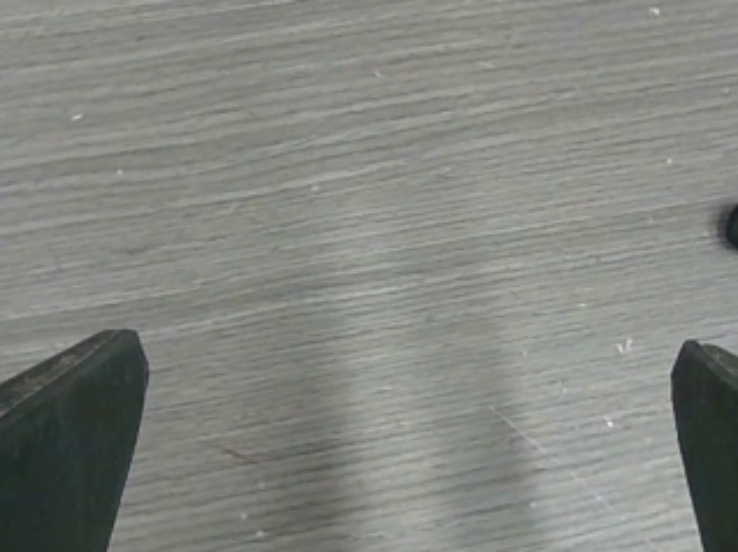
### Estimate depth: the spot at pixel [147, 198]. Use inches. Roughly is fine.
11

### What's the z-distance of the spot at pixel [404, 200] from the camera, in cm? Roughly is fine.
28

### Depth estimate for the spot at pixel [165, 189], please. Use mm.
275

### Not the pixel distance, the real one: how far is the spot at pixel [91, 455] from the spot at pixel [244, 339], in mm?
136

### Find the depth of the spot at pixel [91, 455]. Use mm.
130

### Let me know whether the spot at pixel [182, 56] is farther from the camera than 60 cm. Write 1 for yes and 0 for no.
0

